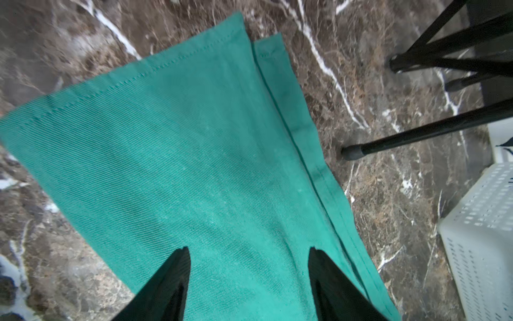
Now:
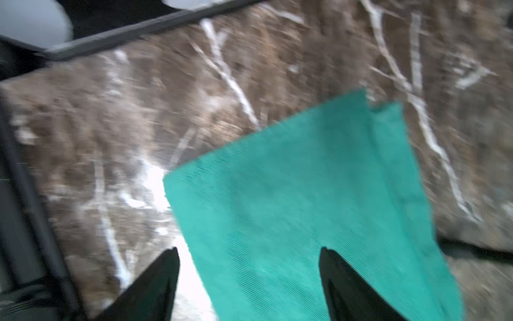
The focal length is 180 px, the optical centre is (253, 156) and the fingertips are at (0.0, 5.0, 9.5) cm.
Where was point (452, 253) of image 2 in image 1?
[350, 157]
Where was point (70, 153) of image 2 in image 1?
out of view
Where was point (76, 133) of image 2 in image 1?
out of view
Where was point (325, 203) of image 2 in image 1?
[220, 137]
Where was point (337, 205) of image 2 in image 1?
[232, 137]
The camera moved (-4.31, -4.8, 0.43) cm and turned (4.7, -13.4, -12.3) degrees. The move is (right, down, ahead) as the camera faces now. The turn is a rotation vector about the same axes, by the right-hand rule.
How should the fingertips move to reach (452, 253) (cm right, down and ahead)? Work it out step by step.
In image 1: (350, 157)
Lens distortion: small, but non-square pixels can throw off triangulation
Depth by eye ≈ 18.9 cm
Right of the camera ≈ 21.1 cm
Down from the camera ≈ 9.6 cm
From the fingertips = (right, down, depth) - fingertips = (21.1, 9.6, 18.9) - (0.0, 5.0, 9.5) = (21.1, 4.6, 9.4) cm
If I closed now, would that point be between the fingertips? no
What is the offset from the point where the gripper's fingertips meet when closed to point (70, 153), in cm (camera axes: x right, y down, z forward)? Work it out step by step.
In image 1: out of view, so can't triangulate
Depth by eye ≈ 16.8 cm
Right of the camera = (x - centre x) * depth / focal length = (70 - 253) * 16.8 / 180 = -17.1 cm
Down from the camera = (y - centre y) * depth / focal length = (153 - 156) * 16.8 / 180 = -0.3 cm
From the fingertips = (right, down, depth) - fingertips = (-17.1, -0.3, 16.8) - (0.0, 5.0, 9.5) = (-17.1, -5.3, 7.3) cm
If I closed now, would that point be between the fingertips? no
